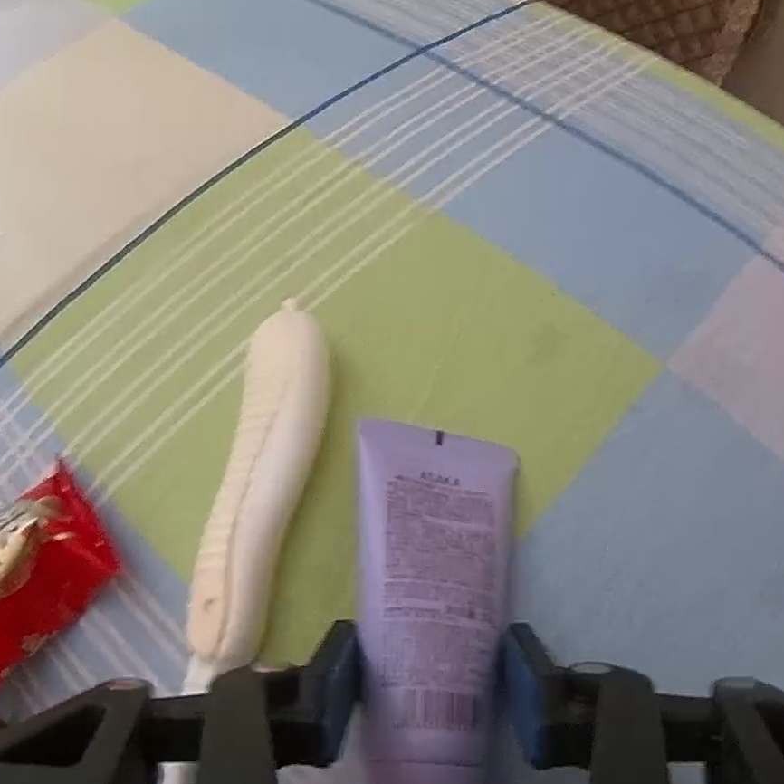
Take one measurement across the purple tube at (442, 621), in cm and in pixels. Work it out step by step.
Real size ≈ 3.0 cm
Opposite edges: (358, 621), (503, 621)
Size in the image = 503 - 358 = 145 px
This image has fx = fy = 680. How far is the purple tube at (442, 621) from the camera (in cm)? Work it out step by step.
Distance from the camera = focal length · real size / size in the image = 680 · 3.0 / 145 = 14.1 cm
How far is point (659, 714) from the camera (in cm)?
8.5
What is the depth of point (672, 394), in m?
0.209
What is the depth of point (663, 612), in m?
0.182
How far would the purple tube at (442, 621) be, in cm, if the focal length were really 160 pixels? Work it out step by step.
Distance from the camera = focal length · real size / size in the image = 160 · 3.0 / 145 = 3.3 cm
